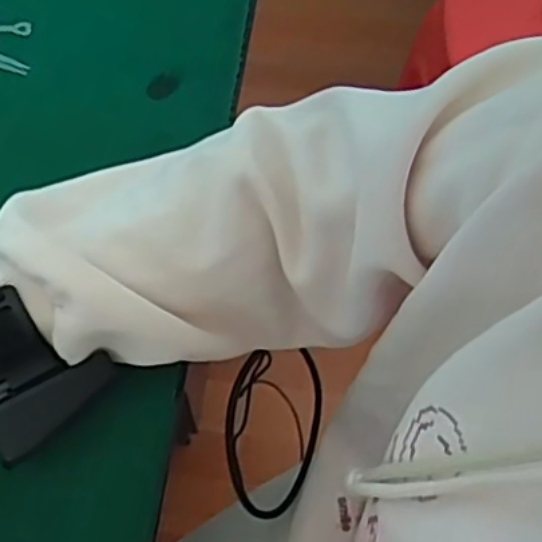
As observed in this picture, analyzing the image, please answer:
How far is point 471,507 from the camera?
0.290m

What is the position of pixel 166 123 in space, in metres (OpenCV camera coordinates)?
(-0.073, -0.103, 0.533)

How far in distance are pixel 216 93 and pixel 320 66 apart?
1.011 m

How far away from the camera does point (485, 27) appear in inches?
40.05

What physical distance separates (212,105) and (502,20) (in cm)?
62.5

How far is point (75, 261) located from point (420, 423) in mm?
185

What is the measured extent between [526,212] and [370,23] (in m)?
1.312

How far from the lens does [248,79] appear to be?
1443mm

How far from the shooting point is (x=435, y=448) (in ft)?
1.094

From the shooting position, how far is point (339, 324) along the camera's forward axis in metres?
0.427

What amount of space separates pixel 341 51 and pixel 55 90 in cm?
106.2

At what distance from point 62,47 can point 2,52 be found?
0.043 metres

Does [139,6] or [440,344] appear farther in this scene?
[139,6]

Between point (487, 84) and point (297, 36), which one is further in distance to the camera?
point (297, 36)

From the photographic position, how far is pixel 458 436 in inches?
12.85

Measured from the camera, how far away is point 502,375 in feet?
0.990

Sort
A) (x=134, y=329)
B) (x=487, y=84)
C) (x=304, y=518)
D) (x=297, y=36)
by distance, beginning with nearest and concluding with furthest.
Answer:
(x=487, y=84)
(x=134, y=329)
(x=304, y=518)
(x=297, y=36)

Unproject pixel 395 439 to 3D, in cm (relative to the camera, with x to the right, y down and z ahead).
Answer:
(5.8, 7.8, 36.2)

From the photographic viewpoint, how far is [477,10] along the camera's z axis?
3.285ft

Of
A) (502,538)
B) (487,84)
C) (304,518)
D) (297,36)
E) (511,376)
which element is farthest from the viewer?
(297,36)

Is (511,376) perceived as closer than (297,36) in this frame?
Yes

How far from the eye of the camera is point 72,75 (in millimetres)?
537

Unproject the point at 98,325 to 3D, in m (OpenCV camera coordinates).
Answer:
(-0.087, 0.028, 0.390)
